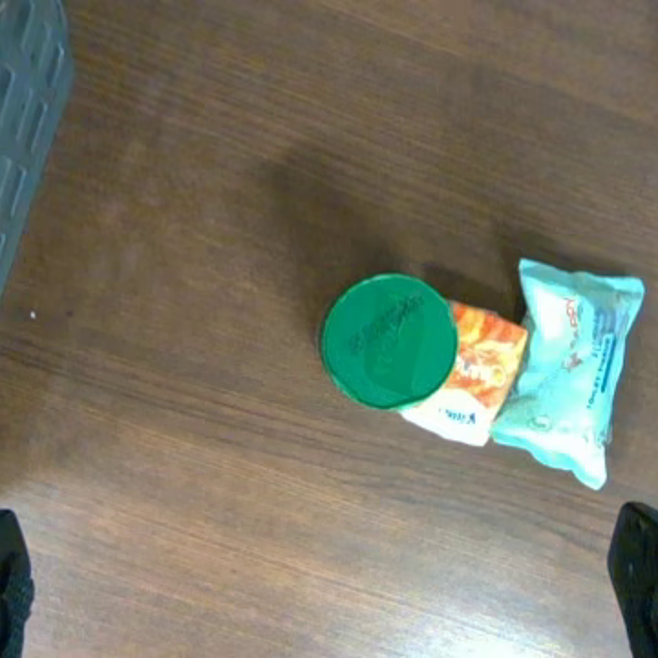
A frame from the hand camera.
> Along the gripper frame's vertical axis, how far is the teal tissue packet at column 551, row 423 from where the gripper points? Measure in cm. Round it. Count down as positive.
12
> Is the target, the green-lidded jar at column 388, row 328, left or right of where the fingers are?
right
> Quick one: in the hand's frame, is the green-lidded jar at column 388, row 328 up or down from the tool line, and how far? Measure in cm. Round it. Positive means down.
5
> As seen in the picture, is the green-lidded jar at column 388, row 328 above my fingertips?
Yes
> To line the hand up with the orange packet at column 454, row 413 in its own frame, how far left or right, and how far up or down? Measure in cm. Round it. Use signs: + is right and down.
(8, 12)
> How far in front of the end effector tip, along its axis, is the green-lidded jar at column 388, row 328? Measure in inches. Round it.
7
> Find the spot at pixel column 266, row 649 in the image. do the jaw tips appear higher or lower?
Higher
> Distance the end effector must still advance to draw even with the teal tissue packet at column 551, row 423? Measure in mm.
208
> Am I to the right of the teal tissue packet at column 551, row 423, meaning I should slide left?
No
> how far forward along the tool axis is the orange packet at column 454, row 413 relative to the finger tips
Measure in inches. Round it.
8
